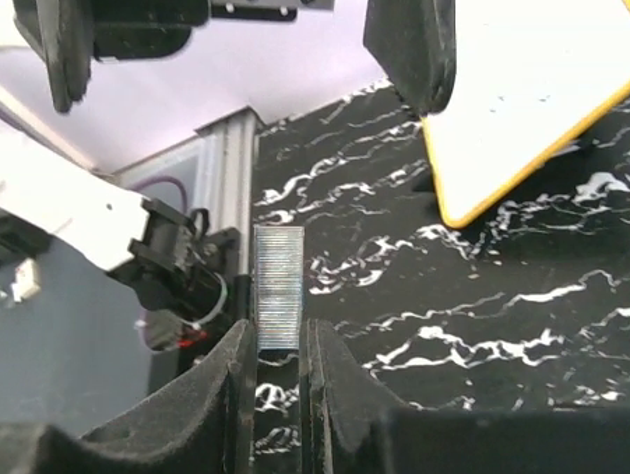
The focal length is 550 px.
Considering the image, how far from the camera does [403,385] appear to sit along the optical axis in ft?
1.524

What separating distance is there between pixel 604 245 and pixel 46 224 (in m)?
0.466

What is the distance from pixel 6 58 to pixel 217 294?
1.397 ft

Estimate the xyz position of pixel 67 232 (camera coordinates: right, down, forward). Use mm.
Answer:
(-215, -3, 474)

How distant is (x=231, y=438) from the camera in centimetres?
8.3

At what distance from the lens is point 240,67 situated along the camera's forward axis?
74.4 cm

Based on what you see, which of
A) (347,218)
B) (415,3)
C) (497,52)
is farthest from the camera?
(347,218)

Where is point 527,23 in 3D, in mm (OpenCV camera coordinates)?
(184, -184, 484)

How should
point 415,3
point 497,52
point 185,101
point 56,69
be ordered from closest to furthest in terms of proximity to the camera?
point 56,69 < point 415,3 < point 497,52 < point 185,101

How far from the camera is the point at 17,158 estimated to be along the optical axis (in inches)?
17.26

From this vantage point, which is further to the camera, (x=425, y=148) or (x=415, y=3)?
(x=425, y=148)

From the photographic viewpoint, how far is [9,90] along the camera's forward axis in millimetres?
747

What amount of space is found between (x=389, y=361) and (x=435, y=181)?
0.180 m

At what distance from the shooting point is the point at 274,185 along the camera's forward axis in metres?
0.686

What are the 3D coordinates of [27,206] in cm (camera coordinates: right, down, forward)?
(-23.7, -2.5, 44.9)

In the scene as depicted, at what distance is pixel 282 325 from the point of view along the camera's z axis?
14.6cm

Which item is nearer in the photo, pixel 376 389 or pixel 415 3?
pixel 376 389

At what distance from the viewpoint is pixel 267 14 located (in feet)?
0.674

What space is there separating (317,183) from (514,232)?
0.791ft

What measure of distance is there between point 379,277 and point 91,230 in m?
0.268

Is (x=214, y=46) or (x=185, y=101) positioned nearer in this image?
(x=214, y=46)

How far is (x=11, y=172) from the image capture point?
43.4 cm

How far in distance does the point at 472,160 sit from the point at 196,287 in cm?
29.6
